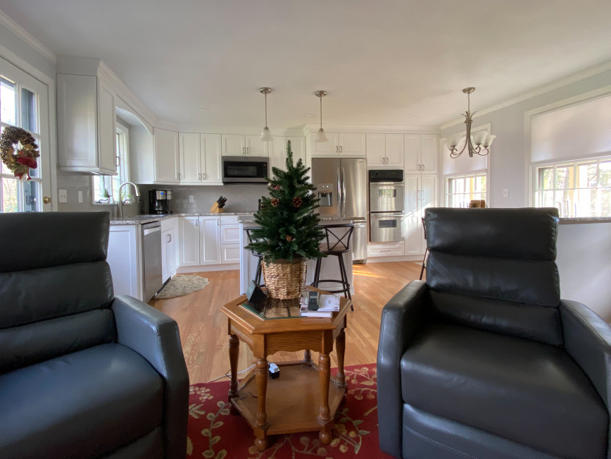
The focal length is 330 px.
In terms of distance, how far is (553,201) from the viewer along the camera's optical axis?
3.68m

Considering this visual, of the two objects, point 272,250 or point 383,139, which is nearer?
point 272,250

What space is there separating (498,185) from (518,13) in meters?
2.56

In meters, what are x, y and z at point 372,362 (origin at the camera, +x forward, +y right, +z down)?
(2.15, 0.45, 0.89)

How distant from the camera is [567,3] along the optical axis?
2.16 metres

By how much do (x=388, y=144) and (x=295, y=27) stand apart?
11.4 ft

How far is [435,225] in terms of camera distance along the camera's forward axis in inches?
69.5

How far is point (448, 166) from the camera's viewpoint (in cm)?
550

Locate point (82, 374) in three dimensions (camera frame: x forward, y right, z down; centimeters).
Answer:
(113, -76, 49)

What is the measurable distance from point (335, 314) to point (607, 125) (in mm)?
3494

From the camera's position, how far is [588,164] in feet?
10.8

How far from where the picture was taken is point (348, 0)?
84.1 inches

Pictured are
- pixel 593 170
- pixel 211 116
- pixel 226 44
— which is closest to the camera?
pixel 226 44

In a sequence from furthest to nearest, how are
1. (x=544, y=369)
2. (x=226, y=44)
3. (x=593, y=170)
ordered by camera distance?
(x=593, y=170) > (x=226, y=44) > (x=544, y=369)

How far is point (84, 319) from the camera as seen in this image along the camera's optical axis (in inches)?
57.1

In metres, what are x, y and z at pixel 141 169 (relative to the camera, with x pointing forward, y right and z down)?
(5.05, -2.47, -0.90)

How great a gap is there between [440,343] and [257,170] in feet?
15.2

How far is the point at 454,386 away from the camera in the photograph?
1.12m

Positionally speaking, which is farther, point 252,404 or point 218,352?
point 218,352

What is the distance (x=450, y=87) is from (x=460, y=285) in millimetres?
2979

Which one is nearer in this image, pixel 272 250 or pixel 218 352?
pixel 272 250

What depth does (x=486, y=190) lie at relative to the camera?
179 inches

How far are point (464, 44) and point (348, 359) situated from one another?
2.70 m
